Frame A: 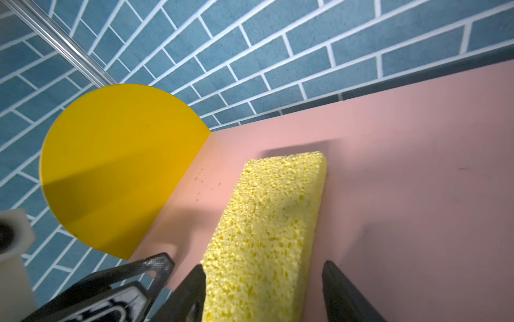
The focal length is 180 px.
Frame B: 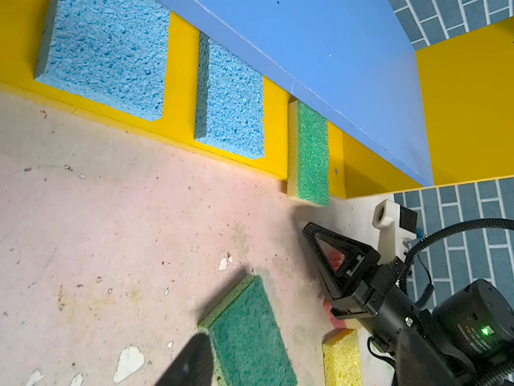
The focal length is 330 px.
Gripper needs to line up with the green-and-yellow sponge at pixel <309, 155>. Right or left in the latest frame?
right
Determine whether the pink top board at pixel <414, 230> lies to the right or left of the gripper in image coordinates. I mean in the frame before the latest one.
right
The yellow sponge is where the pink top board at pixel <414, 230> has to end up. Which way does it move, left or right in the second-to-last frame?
left
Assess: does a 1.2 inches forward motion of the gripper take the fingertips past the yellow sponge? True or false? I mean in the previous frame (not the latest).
true
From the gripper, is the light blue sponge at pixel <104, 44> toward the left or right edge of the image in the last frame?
left
